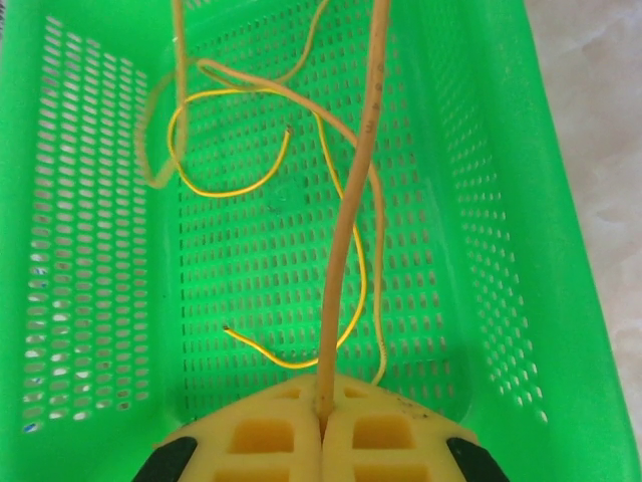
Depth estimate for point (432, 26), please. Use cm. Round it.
20 cm
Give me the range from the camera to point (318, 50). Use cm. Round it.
26 cm
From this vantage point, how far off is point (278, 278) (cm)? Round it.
25 cm
